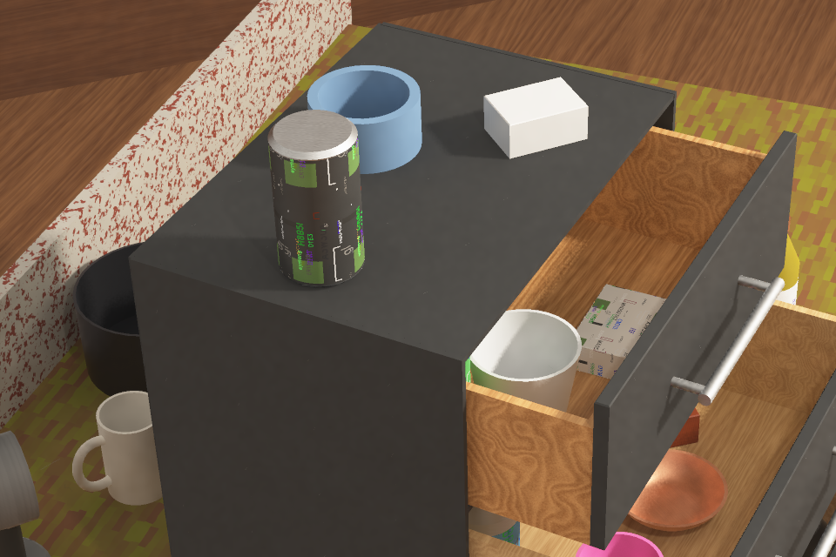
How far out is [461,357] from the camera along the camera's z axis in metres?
1.441

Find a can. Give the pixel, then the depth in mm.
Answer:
(317, 197), 1461 mm

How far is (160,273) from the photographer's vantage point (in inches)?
60.72

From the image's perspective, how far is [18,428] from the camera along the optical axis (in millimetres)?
2089

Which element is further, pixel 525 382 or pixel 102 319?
pixel 102 319

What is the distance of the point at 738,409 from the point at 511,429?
435 mm

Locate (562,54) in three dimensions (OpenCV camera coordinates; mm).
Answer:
(310, -480, 4287)

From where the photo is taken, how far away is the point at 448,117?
170.3 centimetres

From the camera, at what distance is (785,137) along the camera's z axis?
5.500ft

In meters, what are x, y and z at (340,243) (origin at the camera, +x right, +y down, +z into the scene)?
(-0.058, -0.026, 1.490)

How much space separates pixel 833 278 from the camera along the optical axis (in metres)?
2.255

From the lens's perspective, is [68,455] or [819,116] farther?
[819,116]

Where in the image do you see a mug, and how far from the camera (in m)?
(124, 451), 1.947 m

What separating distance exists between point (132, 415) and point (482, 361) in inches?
21.13

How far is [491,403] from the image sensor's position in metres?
1.462

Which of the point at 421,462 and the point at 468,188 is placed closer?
the point at 421,462

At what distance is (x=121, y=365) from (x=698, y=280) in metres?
0.771

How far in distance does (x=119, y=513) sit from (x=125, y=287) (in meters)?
0.319

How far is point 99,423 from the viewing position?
6.390 ft
